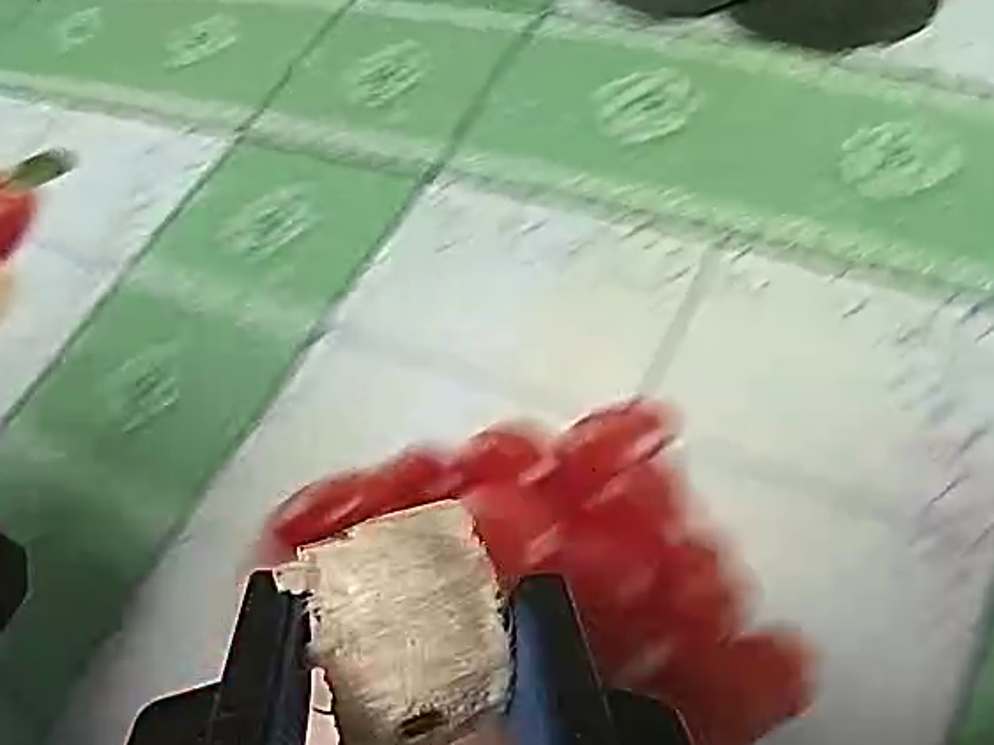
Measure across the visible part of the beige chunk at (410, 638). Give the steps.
Real size: about 2.6 cm
Endpoints: (366, 522), (450, 741)
Size in pixels = sqrt((450 - 366)^2 + (741 - 522)^2) = 235 px
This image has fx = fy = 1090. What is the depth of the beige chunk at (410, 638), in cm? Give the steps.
Depth = focal length * real size / size in pixels = 1090 * 2.6 / 235 = 12.1 cm
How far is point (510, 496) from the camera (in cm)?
18.3
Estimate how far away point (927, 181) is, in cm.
19.8
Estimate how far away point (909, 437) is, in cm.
16.6
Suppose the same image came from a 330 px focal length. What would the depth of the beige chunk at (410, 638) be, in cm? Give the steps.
Depth = focal length * real size / size in pixels = 330 * 2.6 / 235 = 3.7 cm
